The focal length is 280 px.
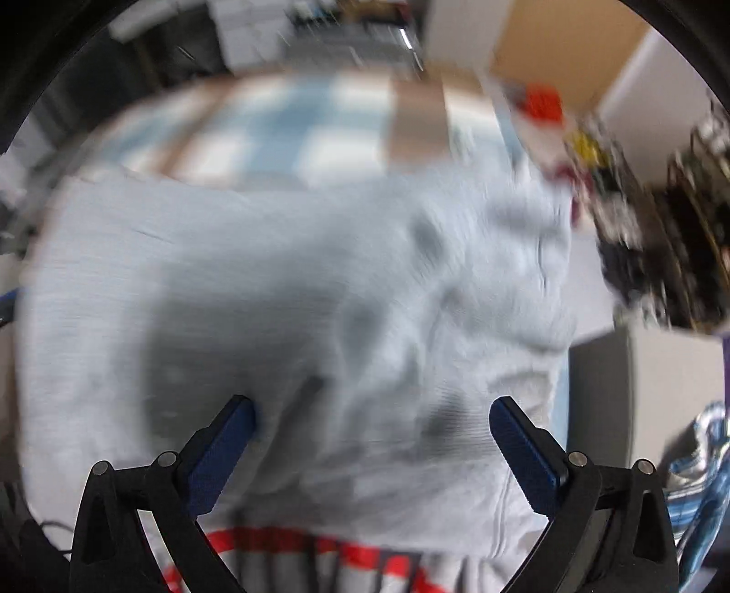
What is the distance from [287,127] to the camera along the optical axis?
0.643 feet

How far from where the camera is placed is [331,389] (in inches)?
5.44

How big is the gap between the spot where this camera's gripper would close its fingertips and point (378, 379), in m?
0.013

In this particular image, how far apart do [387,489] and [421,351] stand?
0.248 feet

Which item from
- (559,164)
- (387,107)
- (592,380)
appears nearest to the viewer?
(592,380)

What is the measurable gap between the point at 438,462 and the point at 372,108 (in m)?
0.295

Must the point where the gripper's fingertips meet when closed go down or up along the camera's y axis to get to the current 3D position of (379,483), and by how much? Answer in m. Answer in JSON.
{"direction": "down", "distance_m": 0.049}

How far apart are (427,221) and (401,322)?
66mm

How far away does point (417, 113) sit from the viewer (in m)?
0.225

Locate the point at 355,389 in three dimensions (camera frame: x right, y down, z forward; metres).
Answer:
(-0.010, 0.037, 0.139)

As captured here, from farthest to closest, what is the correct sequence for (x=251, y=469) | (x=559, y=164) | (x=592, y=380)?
(x=559, y=164) > (x=592, y=380) > (x=251, y=469)

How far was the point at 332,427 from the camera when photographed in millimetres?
133

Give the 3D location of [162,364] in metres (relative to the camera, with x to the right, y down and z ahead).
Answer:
(-0.129, 0.029, 0.133)

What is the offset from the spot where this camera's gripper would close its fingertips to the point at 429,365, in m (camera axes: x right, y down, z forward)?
(0.027, -0.010, 0.016)

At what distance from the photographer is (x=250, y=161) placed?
0.177m

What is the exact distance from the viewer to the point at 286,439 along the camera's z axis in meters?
0.129

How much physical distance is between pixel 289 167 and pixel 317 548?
24.4 cm

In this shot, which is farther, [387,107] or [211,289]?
[387,107]

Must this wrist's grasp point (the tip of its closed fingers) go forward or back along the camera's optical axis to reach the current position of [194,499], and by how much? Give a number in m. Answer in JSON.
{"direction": "back", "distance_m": 0.076}

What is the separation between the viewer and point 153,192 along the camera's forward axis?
16.6 cm

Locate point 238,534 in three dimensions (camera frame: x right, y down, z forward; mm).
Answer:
(-77, 124, 108)

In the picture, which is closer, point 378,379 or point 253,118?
point 378,379

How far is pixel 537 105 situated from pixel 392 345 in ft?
4.707

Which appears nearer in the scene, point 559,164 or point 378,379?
point 378,379

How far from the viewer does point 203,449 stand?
2.65 inches

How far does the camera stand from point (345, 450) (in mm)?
129

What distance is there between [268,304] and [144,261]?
11.2 cm
